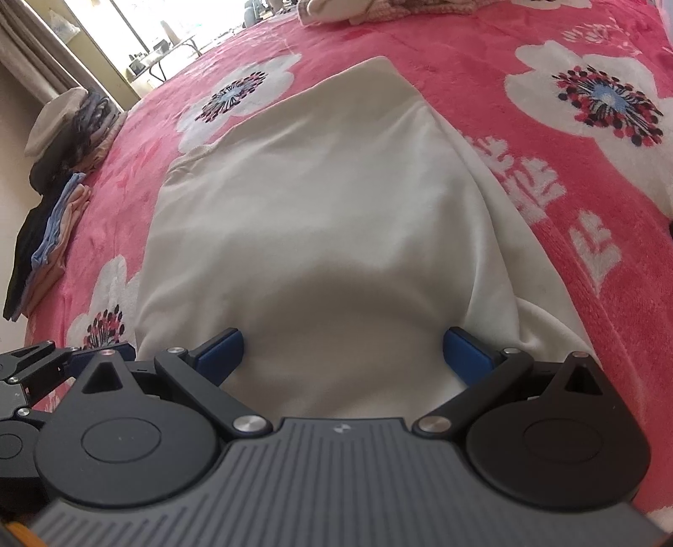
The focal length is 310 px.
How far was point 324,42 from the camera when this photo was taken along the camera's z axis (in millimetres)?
431

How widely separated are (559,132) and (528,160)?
0.050 metres

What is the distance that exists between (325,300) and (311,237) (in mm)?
35

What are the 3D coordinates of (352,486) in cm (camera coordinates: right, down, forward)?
(0.2, 3.4, 3.9)

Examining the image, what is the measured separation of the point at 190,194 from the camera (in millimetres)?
238

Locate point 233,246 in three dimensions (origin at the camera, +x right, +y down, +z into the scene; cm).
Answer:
(-6.3, -0.8, 17.3)

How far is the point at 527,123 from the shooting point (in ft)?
0.664

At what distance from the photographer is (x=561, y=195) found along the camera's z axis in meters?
0.163

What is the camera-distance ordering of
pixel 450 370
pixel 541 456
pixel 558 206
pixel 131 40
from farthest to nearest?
pixel 131 40
pixel 558 206
pixel 450 370
pixel 541 456

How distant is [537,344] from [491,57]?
31.1 centimetres

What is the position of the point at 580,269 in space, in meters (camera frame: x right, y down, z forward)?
(0.133, 0.005, 0.138)

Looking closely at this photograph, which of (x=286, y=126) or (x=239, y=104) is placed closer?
(x=286, y=126)

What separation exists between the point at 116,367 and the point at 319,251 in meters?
0.108

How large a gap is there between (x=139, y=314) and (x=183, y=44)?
2419mm

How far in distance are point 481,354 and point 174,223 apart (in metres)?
0.223

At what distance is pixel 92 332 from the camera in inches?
10.59

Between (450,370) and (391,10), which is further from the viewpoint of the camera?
(391,10)

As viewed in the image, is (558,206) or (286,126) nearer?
(558,206)

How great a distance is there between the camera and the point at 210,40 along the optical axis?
2.098 metres

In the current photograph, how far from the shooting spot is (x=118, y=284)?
28.4cm

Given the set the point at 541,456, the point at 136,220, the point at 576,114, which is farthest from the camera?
the point at 136,220

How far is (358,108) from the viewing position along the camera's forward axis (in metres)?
0.225

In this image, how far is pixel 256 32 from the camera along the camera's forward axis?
0.623m
